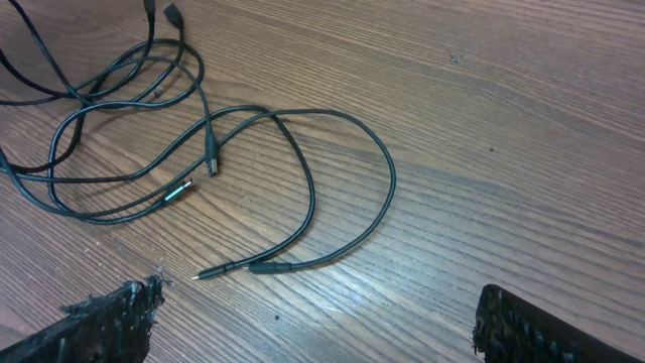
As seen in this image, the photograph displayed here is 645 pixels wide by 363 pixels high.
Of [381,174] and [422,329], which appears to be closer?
[422,329]

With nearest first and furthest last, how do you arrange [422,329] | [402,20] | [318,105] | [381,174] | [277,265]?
[422,329] < [277,265] < [381,174] < [318,105] < [402,20]

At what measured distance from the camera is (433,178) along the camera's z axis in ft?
0.930

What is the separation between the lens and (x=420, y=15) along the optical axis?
35.6 cm

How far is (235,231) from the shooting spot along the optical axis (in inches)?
11.13

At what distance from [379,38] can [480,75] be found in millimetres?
110

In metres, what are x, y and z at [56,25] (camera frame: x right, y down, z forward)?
(-0.332, -0.195, 0.409)

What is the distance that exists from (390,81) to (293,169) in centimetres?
13.3

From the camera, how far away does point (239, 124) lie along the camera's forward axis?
1.052 ft

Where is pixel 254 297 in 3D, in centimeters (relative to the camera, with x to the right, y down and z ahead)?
(-5.2, 9.4, 26.0)

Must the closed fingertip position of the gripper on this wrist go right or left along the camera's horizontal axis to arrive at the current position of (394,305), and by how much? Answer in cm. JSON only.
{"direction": "right", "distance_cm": 5.7}

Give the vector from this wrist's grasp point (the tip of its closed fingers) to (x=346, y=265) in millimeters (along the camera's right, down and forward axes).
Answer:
(21, 34, 168)

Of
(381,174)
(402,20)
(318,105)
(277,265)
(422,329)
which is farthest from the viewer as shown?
(402,20)

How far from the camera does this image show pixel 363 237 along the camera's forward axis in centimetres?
26.8

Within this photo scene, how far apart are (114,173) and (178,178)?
0.070m

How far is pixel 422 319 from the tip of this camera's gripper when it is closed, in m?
0.180

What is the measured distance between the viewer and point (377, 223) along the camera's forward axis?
271 millimetres

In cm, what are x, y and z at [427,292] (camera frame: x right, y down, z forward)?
(8.2, 8.6, 24.9)

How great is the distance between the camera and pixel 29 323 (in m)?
0.270

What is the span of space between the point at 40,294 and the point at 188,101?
8.57 inches

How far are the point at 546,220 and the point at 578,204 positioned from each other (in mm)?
31

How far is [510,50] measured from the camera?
327mm

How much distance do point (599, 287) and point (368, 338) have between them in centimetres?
17.4

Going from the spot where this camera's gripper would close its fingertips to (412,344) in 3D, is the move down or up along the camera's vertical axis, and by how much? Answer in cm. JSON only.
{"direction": "down", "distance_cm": 8.5}

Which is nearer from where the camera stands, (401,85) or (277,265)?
(277,265)

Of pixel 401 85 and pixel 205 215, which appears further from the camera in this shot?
pixel 401 85

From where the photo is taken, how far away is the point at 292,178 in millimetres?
296
